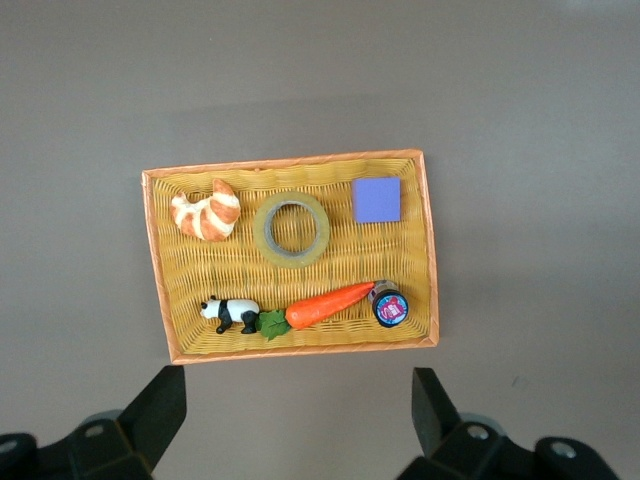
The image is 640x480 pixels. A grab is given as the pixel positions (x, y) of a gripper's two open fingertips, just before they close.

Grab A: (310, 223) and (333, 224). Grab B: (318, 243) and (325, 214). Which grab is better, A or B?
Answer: A

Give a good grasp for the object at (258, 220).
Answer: [[263, 195], [282, 217]]

